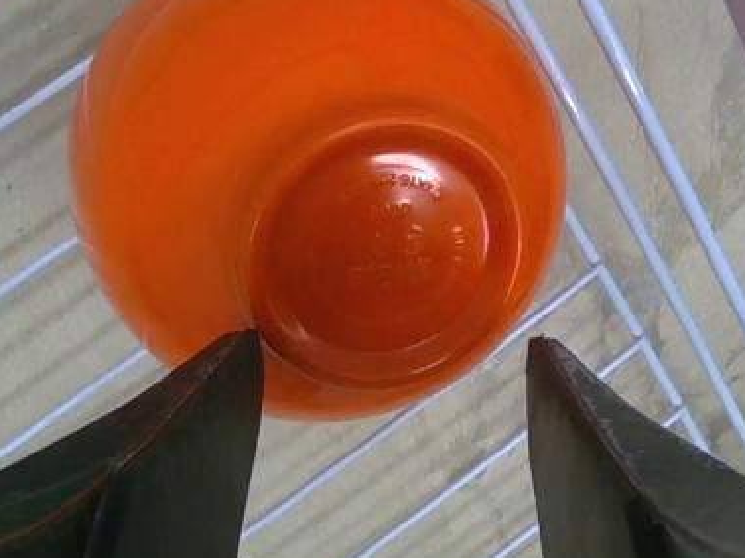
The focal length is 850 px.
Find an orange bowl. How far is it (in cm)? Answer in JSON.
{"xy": [316, 140], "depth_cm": 14.1}
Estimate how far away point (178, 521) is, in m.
0.098
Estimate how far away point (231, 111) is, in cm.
14.4
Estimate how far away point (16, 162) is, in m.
0.207
